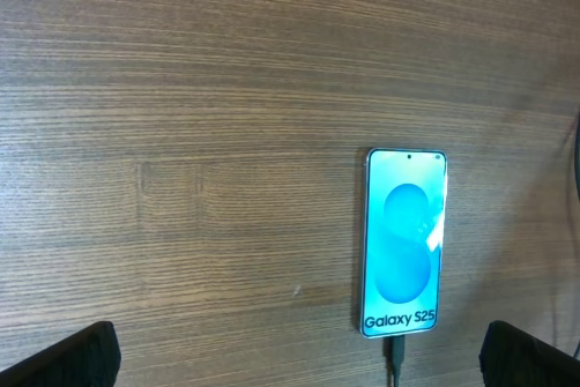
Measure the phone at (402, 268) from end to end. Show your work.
Physical span ~ 14.6 cm
Endpoints: (400, 334), (406, 149)
Apparent span = sqrt((406 - 400)**2 + (334 - 149)**2) = 185 px
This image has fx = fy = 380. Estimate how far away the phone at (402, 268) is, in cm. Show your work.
Distance from the camera = focal length * physical span / apparent span = 380 * 14.6 / 185 = 30.0 cm
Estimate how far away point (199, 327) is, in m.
0.257
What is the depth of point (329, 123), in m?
0.273
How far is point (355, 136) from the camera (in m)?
0.281
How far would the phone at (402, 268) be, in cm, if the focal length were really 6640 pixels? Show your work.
Distance from the camera = focal length * physical span / apparent span = 6640 * 14.6 / 185 = 524.0 cm
